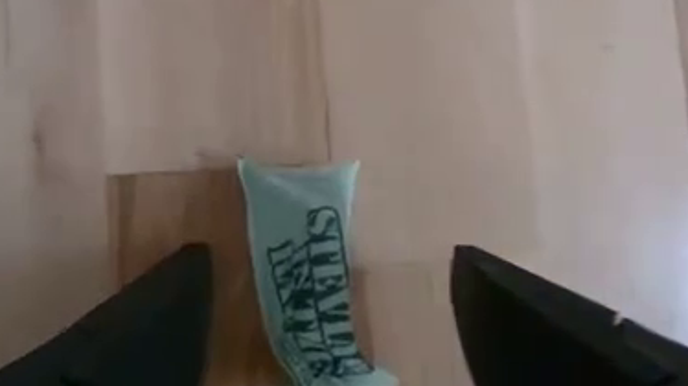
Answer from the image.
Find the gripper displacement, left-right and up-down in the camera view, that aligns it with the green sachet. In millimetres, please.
left by 6 mm, down by 3 mm
